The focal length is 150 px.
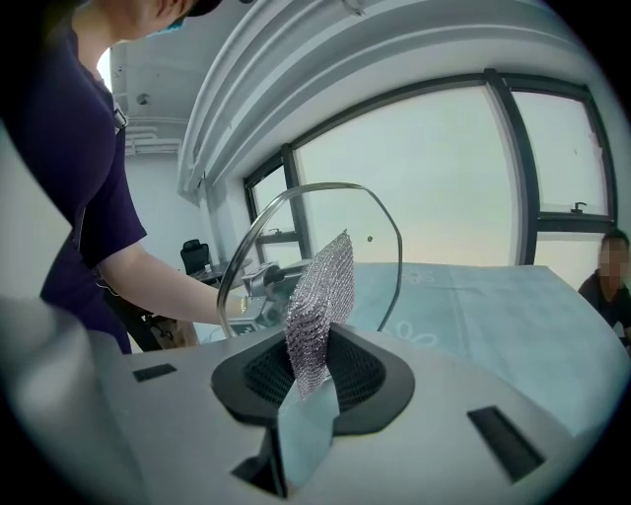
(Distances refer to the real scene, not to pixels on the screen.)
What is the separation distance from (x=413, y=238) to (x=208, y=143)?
2.020 m

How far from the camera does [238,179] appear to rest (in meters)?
1.828

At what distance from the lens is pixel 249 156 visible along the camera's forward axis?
131.7cm

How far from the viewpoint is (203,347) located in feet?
0.190

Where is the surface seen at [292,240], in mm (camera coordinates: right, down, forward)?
(-237, -121, 1604)

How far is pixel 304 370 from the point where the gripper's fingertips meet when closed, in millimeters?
35

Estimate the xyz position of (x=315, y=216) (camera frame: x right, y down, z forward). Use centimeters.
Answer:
(1.8, -32.7, 137.5)

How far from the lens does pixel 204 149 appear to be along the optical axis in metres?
1.185

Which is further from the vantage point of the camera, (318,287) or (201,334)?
(201,334)

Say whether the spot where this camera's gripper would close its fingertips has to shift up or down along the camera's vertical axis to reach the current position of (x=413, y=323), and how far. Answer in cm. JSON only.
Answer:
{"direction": "down", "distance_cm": 11.7}

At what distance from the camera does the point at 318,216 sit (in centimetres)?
135.6

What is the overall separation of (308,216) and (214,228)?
70.65 inches

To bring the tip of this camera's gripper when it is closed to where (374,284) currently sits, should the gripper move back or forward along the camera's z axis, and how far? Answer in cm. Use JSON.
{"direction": "forward", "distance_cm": 42.4}

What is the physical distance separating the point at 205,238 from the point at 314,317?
2.954 m

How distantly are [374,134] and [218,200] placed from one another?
2255 millimetres

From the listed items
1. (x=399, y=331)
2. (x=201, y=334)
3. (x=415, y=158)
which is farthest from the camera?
(x=415, y=158)

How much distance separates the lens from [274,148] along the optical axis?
1.301 metres

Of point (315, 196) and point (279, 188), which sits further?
point (279, 188)

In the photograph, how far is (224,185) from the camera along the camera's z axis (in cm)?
176.2

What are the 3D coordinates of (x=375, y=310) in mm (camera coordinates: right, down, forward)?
(170, 164, 380)

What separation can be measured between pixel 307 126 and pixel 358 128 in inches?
17.06

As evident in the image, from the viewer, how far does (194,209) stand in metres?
2.132

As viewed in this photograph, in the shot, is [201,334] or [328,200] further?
[328,200]

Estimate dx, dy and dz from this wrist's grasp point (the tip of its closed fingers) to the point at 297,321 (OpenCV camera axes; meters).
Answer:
(-0.001, -0.018, -0.036)

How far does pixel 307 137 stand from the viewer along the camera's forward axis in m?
1.139

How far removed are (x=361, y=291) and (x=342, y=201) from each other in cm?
85.8

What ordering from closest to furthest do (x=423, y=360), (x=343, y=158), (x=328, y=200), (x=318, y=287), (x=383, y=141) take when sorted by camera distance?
(x=423, y=360), (x=318, y=287), (x=383, y=141), (x=343, y=158), (x=328, y=200)
